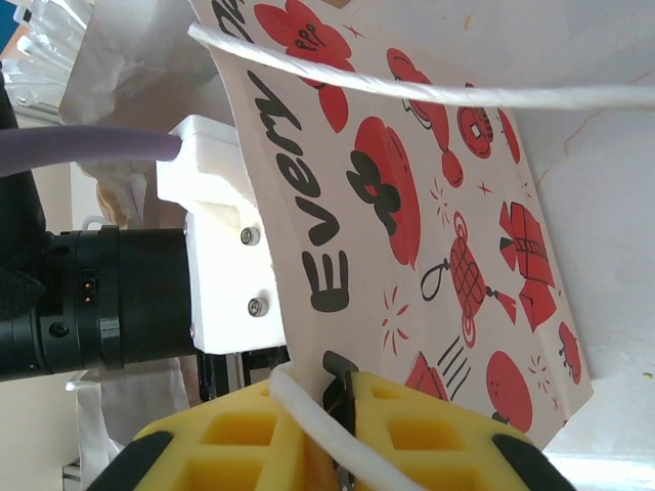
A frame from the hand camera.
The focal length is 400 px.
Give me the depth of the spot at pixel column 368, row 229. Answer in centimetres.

12.6 cm.

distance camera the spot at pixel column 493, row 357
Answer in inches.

7.1 in.

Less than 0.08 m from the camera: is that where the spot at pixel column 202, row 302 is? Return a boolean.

False

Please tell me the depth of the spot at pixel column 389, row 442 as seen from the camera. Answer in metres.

0.062 m.

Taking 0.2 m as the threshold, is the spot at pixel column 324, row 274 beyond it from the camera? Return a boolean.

False

